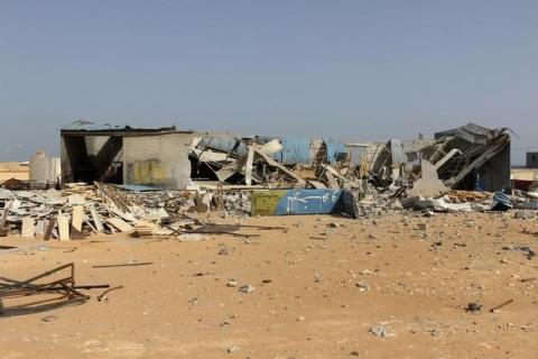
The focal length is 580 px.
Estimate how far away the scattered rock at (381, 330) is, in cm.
578.9
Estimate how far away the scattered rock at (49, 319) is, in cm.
646.1
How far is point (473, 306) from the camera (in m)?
6.715
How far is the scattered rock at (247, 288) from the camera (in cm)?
790.0
